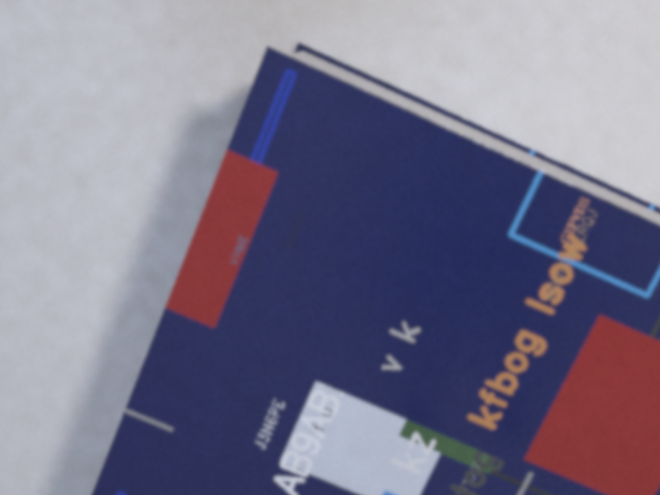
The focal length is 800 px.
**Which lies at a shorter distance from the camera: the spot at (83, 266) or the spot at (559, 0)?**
The spot at (559, 0).

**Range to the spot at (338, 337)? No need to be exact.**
7 inches.

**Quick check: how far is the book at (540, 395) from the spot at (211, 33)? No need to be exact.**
5 inches.

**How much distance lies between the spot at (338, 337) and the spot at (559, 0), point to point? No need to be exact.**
4 inches.

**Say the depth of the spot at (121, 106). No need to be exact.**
8 inches.

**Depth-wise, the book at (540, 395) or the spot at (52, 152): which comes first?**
The book at (540, 395).

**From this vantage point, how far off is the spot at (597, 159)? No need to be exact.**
7 inches.

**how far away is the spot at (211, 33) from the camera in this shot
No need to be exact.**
8 inches.

